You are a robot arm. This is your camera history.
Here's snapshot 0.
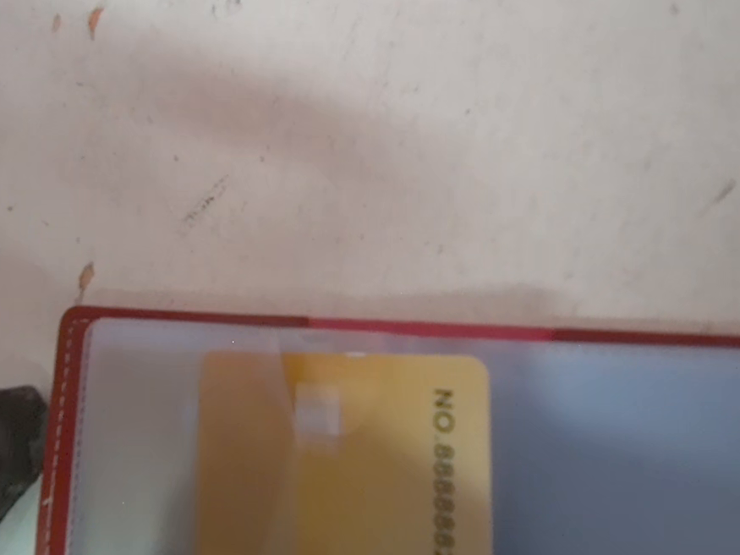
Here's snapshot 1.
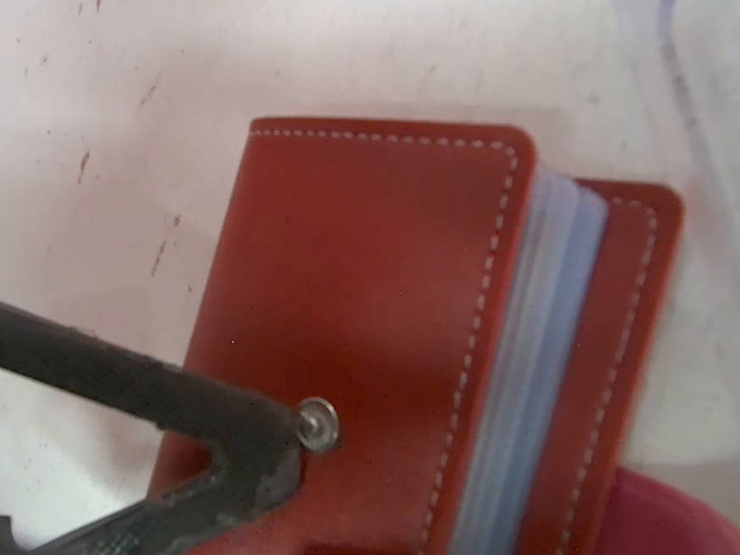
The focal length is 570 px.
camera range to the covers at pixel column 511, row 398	3.6 in.
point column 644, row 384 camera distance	3.8 in.
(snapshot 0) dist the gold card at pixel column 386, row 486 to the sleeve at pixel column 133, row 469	2.5 in.
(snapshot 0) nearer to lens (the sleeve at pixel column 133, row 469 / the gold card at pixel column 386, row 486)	The gold card.
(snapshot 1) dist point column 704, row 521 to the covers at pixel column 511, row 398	1.1 in.
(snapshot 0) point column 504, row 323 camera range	4.2 in.
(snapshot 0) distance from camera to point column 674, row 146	4.2 in.
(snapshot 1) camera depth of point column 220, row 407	3.8 in.
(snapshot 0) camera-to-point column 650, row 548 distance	3.8 in.
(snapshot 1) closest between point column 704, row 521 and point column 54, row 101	Point column 704, row 521.
